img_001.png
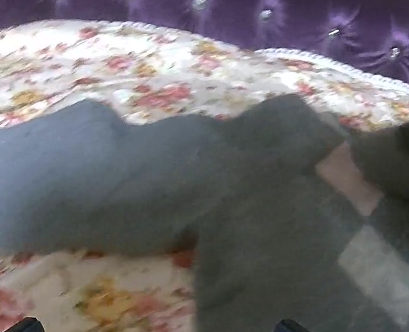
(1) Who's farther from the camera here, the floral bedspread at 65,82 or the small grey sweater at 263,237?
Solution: the floral bedspread
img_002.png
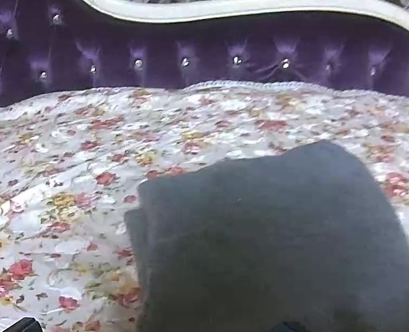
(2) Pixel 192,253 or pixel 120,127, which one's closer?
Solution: pixel 192,253
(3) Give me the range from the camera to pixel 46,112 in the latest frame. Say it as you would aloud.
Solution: sixty-four centimetres
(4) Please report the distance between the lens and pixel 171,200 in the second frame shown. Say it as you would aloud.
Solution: thirty-two centimetres
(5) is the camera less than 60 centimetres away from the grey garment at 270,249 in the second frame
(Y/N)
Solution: Y
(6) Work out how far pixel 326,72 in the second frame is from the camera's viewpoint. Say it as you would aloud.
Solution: seventy-five centimetres
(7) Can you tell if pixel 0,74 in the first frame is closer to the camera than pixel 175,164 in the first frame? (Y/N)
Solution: N
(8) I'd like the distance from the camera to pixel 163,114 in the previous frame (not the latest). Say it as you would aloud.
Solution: thirty-three centimetres
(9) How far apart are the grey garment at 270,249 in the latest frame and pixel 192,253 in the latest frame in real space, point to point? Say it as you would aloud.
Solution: five centimetres
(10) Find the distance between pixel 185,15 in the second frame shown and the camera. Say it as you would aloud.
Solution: seventy-six centimetres
